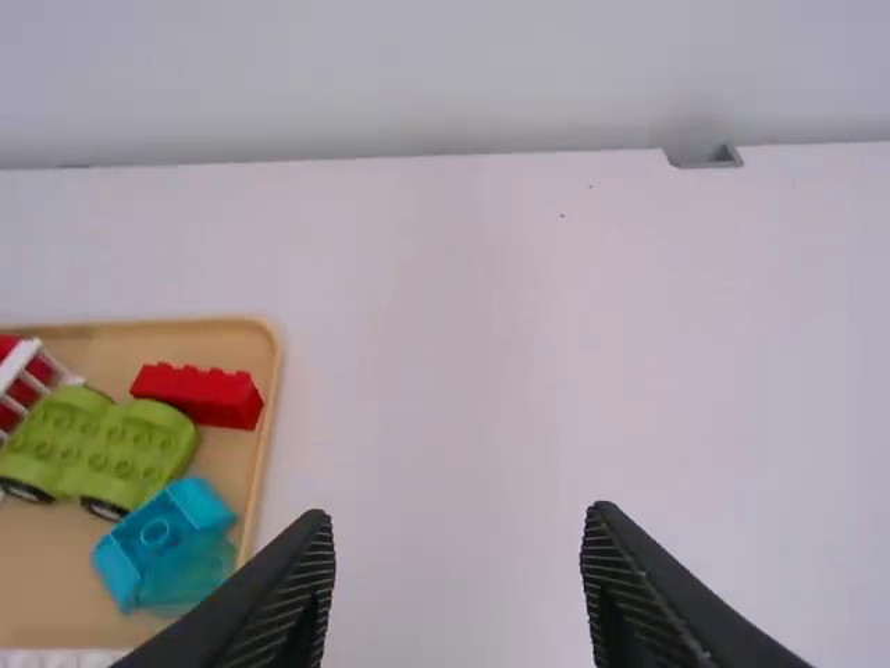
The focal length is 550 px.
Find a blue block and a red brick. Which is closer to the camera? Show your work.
Blue block: at (164, 529), depth: about 26.0 cm
Red brick: at (198, 393), depth: about 29.5 cm
Compare the depths: 26.0 < 29.5
Closer: blue block
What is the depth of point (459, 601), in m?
0.263
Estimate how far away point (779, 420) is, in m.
0.323
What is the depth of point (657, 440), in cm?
31.6
